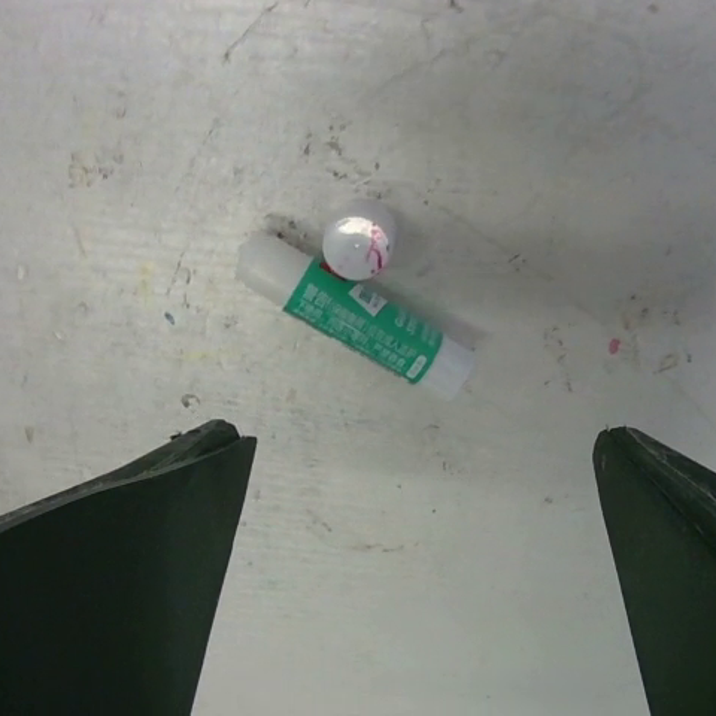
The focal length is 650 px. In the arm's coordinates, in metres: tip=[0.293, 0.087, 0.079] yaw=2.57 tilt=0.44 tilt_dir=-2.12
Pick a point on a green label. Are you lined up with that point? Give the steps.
Green label: pixel (351, 313)
Spot straight below the gripper: (423, 338)
Gap right in the picture ≈ -0.021 m
Gap up in the picture ≈ 0.009 m
Picture right, in the arm's axes = (cos(yaw), sin(yaw)) = (cos(2.57), sin(2.57)) = (-0.841, 0.541)
Picture up, in the arm's axes = (-sin(yaw), cos(yaw)) = (-0.541, -0.841)
Move = gap right × picture right + gap up × picture up = -0.021 × (-0.841, 0.541) + 0.009 × (-0.541, -0.841) = (0.013, -0.019) m
New position = tip + move = (0.293, 0.087) + (0.013, -0.019) = (0.306, 0.068) m
Length of the move = √(0.013² + (-0.019)²) = 0.023 m
Lined up (within 0.02 m)? 0.023 ≥ 0.02, so no
